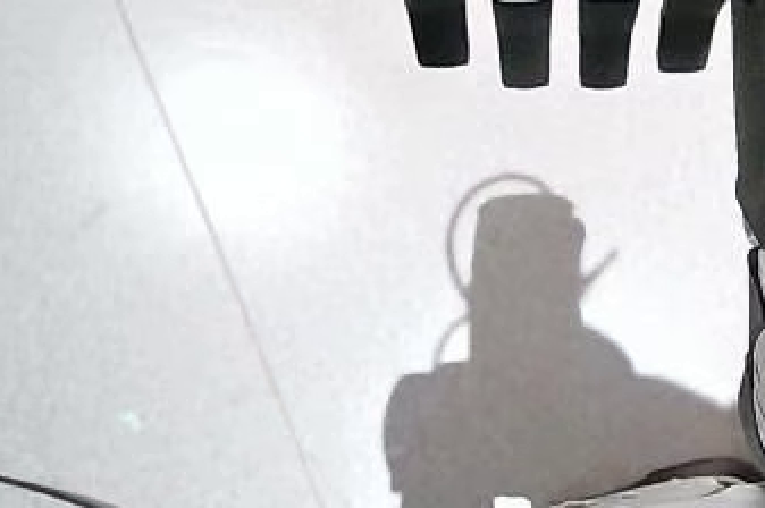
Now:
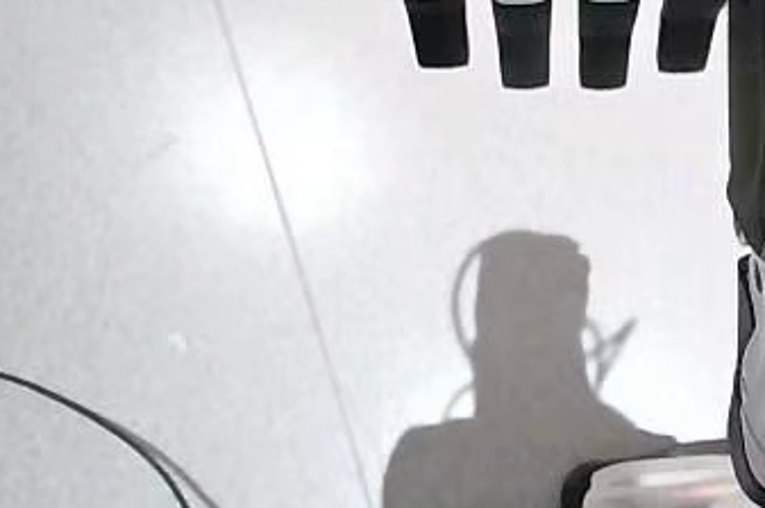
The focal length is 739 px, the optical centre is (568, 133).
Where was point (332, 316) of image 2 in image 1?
[292, 378]
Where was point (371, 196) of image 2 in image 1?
[321, 248]
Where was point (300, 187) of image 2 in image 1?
[247, 245]
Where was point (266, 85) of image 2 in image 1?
[201, 139]
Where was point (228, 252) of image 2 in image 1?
[176, 321]
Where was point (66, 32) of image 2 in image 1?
out of view
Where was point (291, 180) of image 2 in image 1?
[236, 239]
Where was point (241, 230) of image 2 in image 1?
[189, 296]
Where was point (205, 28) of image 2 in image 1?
[129, 83]
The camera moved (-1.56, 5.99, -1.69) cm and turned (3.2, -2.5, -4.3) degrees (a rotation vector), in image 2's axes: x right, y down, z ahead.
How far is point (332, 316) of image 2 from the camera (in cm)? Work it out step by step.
In image 1: (292, 378)
Lens distortion: small
With the camera's turn undone = (292, 378) rotated by (-3.2, 2.5, 4.3) degrees = (304, 400)
Parallax in y = 400 - 316 = 84 px
Pixels from centre = 400 - 133 = 267 px
Depth = (focal length * move down - pixels from centre * move ahead) / parallax = (739 * 5.99 - 267 * (-1.69)) / 84 = (4426.61 - (-451.23)) / 84 = 4877.84 / 84 = 58.1 cm
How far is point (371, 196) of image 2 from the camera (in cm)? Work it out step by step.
In image 1: (321, 248)
Lens distortion: small
With the camera's turn undone = (321, 248) rotated by (-3.2, 2.5, 4.3) degrees = (345, 271)
Parallax in y = 271 - 196 = 75 px
Pixels from centre = 271 - 133 = 138 px
Depth = (focal length * move down - pixels from centre * move ahead) / parallax = (739 * 5.99 - 138 * (-1.69)) / 75 = (4426.61 - (-233.22)) / 75 = 4659.83 / 75 = 62.1 cm
